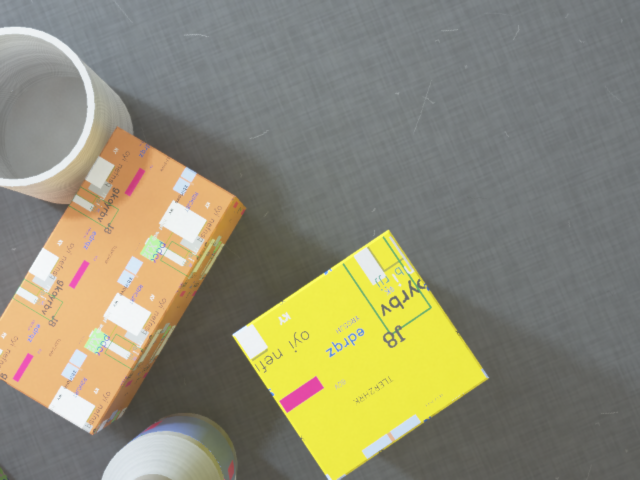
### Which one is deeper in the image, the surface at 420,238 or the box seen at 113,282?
the surface at 420,238

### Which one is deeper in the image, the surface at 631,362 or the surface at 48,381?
the surface at 631,362

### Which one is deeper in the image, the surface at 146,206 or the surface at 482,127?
the surface at 482,127

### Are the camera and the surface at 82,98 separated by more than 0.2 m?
yes

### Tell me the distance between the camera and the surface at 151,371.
0.572 m

